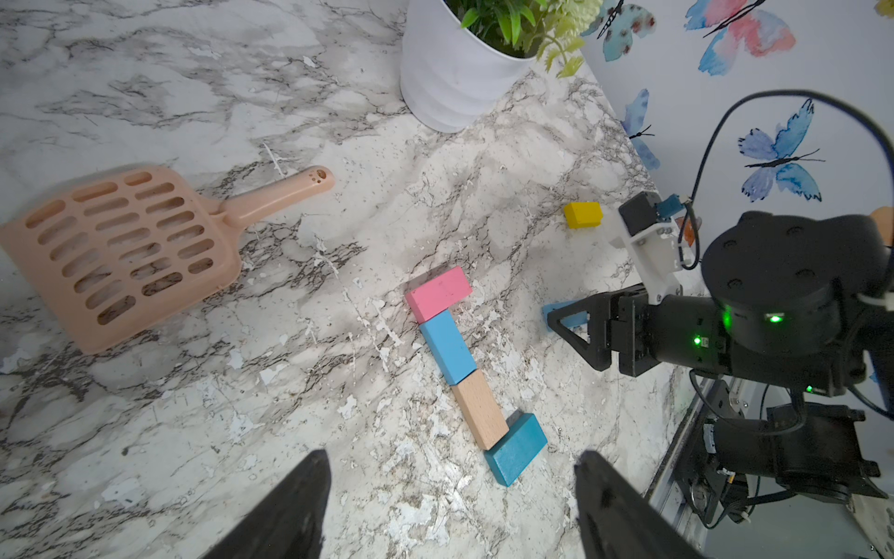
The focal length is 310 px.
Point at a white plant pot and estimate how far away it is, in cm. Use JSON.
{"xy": [457, 74], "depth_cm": 28.5}
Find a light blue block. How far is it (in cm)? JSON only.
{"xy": [454, 359], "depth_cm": 28.0}
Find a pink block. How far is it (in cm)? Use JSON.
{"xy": [430, 299], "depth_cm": 28.5}
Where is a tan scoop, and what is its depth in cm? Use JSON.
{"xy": [128, 247], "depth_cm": 19.1}
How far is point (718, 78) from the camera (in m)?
0.53
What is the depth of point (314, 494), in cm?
8.3
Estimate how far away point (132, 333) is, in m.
0.19
